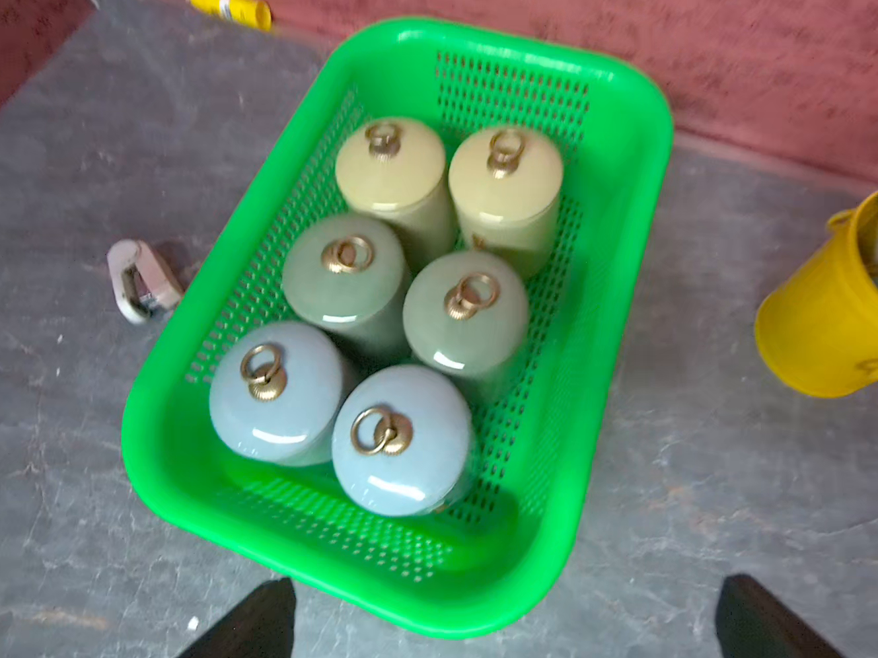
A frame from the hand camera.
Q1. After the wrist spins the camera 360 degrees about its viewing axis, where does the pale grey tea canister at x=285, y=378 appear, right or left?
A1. left

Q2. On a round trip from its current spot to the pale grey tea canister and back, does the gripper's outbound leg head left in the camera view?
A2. yes

